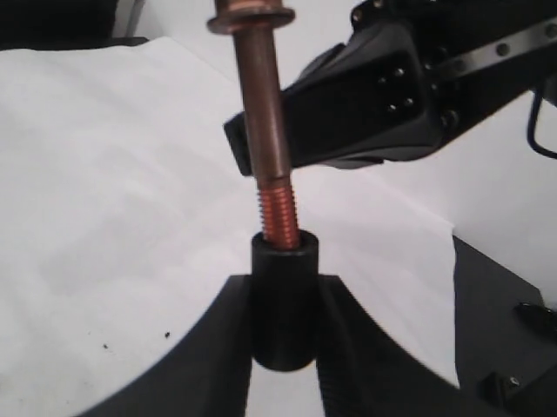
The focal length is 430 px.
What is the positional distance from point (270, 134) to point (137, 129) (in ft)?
1.410

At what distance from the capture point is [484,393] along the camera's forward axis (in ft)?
1.347

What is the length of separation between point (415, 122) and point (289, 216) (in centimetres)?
6.9

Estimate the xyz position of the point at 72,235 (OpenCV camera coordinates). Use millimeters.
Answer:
(-157, 35, 330)

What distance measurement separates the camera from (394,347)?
8.0cm

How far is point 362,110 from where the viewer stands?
155 millimetres

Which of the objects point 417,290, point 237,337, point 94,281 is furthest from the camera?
point 417,290

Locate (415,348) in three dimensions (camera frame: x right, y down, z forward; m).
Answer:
(0.130, 0.152, 0.412)

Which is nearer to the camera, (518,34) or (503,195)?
(518,34)

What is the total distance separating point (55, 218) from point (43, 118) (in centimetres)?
14.3

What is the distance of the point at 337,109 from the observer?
6.24 inches

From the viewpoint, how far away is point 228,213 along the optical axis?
0.443 meters

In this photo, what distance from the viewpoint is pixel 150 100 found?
561mm

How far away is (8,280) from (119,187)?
5.37 inches

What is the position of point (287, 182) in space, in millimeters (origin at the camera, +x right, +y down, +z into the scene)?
(2, -2, 101)

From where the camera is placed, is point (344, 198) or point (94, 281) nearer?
point (94, 281)

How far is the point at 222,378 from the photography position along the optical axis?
2.74 inches

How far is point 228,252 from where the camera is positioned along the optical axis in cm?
39.5

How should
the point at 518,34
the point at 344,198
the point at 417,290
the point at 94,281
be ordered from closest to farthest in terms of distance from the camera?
the point at 518,34 < the point at 94,281 < the point at 417,290 < the point at 344,198

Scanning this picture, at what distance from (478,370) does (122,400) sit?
0.460 meters

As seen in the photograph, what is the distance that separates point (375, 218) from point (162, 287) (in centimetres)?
34.6

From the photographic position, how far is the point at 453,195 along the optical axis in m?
0.674

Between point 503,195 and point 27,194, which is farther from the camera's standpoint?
point 503,195
